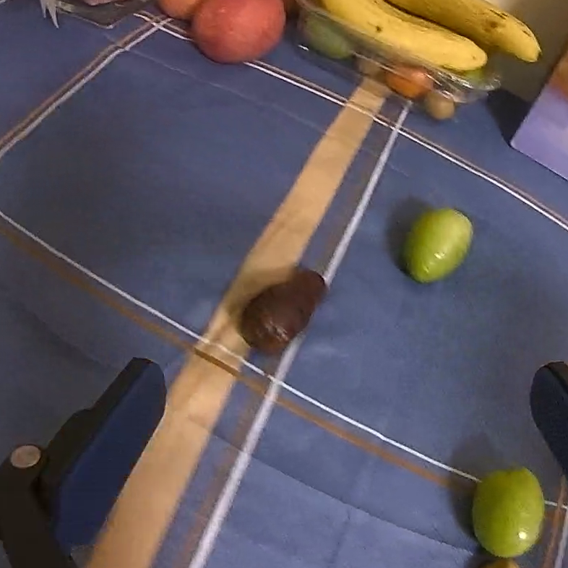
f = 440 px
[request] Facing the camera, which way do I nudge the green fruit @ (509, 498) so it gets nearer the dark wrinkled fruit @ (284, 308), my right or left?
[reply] Right.
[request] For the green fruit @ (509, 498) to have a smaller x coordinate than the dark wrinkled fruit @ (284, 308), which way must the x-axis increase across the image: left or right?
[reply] Left.
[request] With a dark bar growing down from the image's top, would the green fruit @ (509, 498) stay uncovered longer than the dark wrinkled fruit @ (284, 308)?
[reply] Yes.
